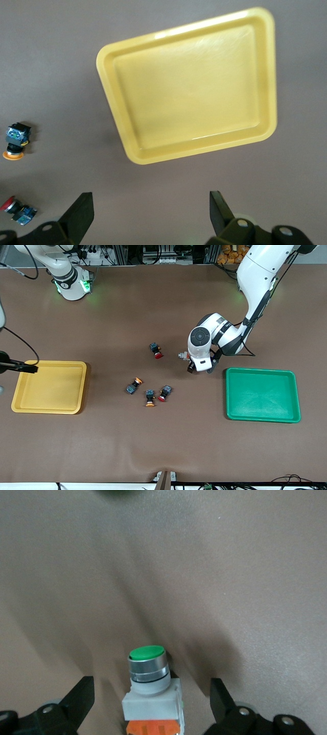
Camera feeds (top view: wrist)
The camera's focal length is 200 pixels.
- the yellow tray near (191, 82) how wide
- 334 mm
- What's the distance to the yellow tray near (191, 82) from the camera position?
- 411 mm
